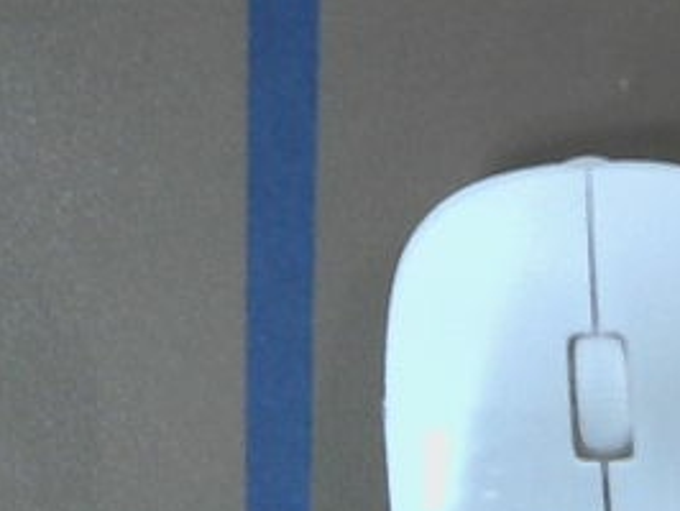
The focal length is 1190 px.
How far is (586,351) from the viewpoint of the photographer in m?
0.149

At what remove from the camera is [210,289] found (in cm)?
17.8

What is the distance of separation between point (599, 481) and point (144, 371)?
0.231 ft

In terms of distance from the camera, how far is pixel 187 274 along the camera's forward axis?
0.178 metres

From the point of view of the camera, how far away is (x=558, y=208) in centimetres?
14.8

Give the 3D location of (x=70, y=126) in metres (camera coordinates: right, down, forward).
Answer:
(-0.038, -0.019, 0.175)

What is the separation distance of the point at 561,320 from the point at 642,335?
1.0 cm

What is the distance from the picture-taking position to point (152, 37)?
0.169 m

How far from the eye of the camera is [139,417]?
187 millimetres

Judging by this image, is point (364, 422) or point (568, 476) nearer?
point (568, 476)

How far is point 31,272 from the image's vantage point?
18.3 cm

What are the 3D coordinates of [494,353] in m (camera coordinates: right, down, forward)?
(0.020, 0.013, 0.152)

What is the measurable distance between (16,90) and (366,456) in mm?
73

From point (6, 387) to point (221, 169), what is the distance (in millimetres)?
49

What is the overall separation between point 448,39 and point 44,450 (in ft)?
0.290

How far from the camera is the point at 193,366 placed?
7.18 inches

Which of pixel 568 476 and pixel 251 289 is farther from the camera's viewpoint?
pixel 251 289

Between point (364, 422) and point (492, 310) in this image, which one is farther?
point (364, 422)

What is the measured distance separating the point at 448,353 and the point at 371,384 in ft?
0.082

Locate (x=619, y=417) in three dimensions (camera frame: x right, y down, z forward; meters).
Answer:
(0.035, 0.021, 0.149)

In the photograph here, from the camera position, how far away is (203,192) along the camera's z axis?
17.4 cm
